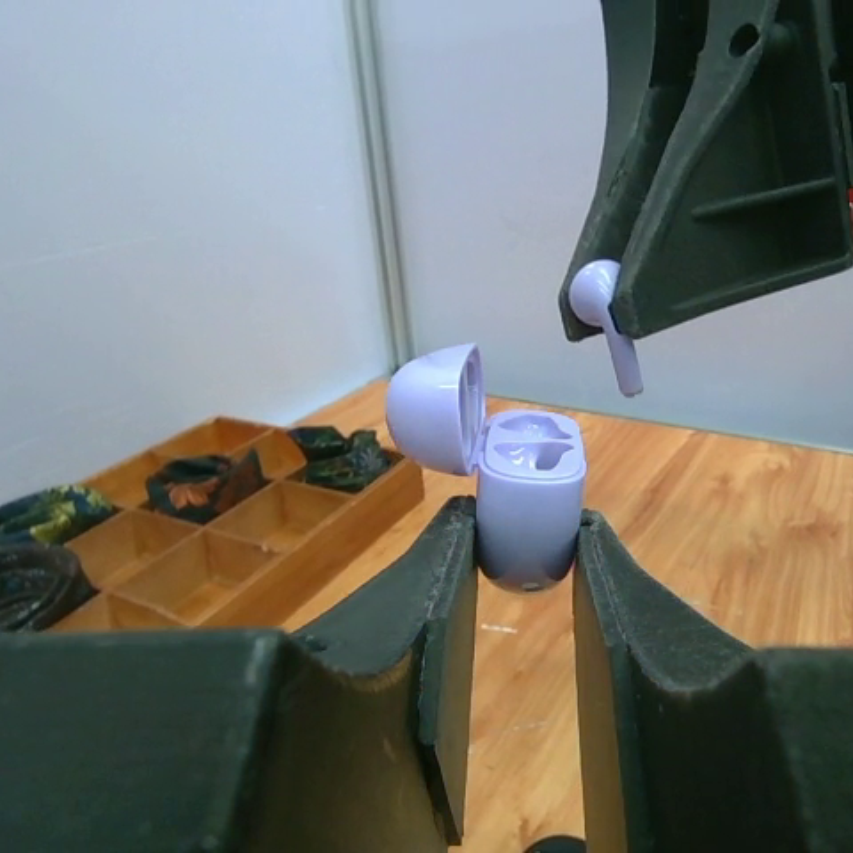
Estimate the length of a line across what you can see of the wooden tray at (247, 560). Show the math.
Actual span ~ 23.5 cm
Edges: (98, 525), (396, 519)
Span in the image = sqrt((396 - 98)**2 + (525 - 519)**2) = 298 px
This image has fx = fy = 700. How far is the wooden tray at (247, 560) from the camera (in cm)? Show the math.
Depth = focal length * actual span / span in the image = 700 * 23.5 / 298 = 55.2 cm
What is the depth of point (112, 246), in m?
0.638
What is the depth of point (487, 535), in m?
0.127
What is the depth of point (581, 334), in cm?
17.2
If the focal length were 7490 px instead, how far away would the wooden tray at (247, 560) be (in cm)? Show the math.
Depth = focal length * actual span / span in the image = 7490 * 23.5 / 298 = 590.7 cm
